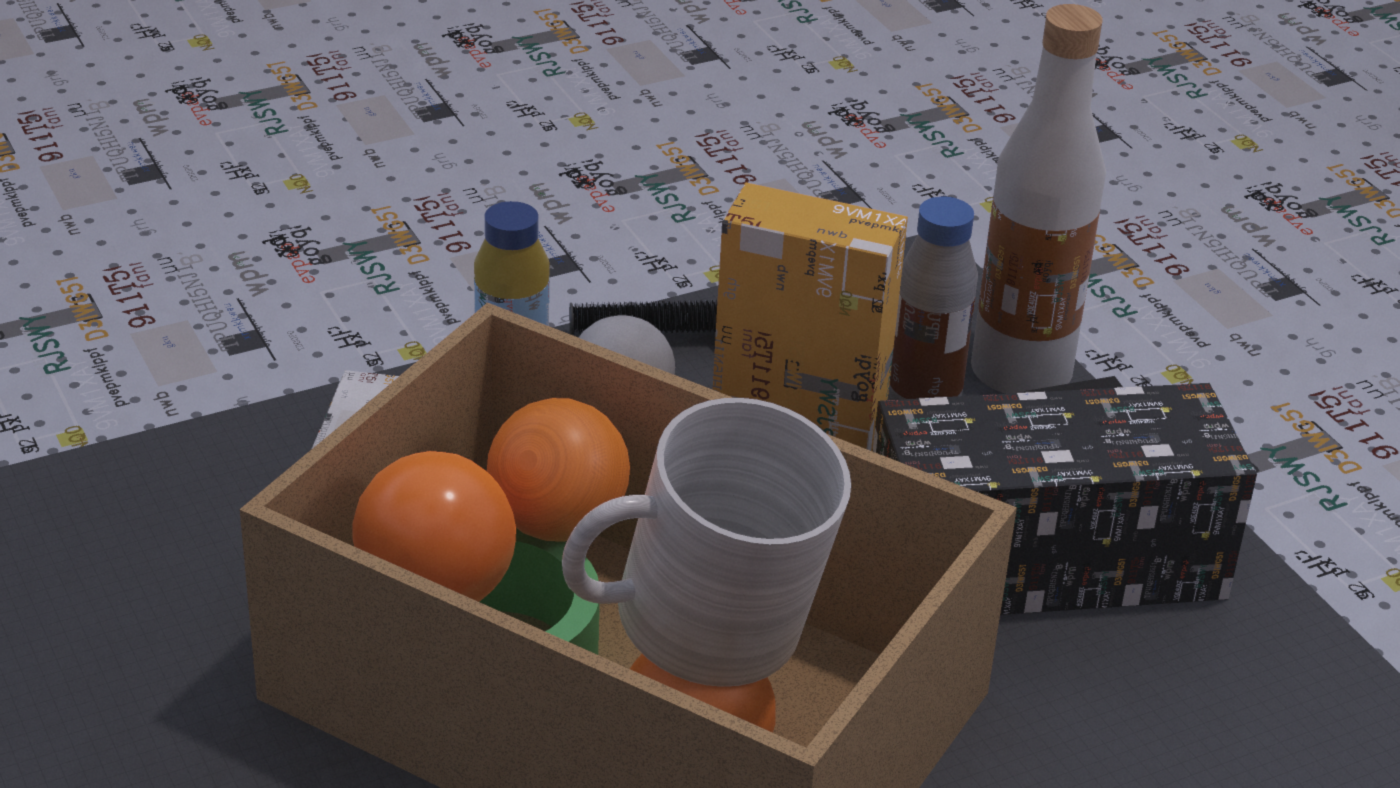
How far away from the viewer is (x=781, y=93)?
298.6 cm

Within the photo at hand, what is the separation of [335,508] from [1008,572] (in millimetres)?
342

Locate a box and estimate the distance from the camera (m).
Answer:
(1093,487), 1.224 m

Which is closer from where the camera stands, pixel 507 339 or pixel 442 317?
pixel 507 339

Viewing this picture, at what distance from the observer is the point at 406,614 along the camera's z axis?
110.0 cm

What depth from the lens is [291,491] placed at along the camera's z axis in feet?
3.755

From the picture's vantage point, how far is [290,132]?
112.79 inches

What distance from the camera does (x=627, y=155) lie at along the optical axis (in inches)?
112.43

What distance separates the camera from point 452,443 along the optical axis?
1267 mm

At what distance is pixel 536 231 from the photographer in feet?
4.473

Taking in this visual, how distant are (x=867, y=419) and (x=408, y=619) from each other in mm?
302

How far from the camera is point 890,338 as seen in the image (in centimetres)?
129.2

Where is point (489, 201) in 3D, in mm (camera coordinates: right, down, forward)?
(-237, -217, 2764)

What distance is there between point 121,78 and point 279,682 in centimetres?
190.7

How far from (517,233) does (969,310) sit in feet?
0.832

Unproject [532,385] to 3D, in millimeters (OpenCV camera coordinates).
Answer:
(-87, -4, 1268)

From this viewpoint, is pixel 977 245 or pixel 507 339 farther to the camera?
pixel 977 245
